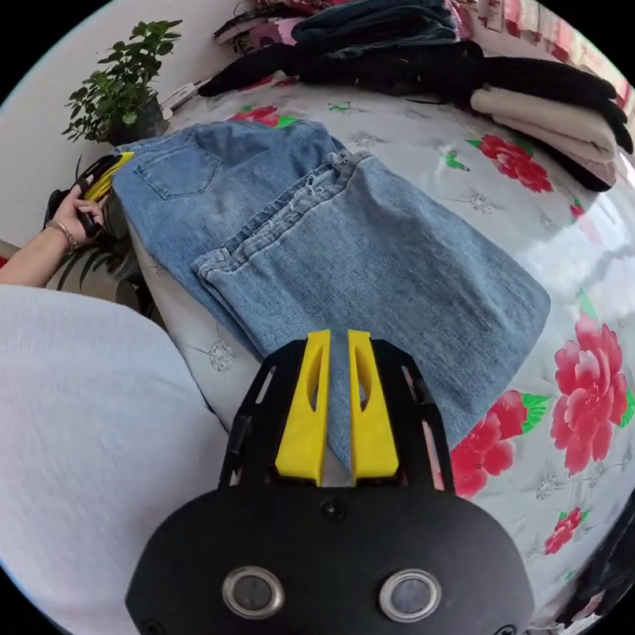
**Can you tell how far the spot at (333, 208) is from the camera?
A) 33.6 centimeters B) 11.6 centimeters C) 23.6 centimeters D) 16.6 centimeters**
C) 23.6 centimeters

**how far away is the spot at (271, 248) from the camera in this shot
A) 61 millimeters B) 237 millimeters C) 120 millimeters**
B) 237 millimeters

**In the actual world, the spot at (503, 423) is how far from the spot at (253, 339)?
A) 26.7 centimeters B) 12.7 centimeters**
A) 26.7 centimeters

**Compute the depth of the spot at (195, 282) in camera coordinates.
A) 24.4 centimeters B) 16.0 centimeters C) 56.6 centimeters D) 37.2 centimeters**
A) 24.4 centimeters

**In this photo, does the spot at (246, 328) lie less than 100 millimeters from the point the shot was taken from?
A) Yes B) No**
B) No

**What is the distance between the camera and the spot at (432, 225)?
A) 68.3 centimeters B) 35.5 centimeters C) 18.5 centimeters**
C) 18.5 centimeters

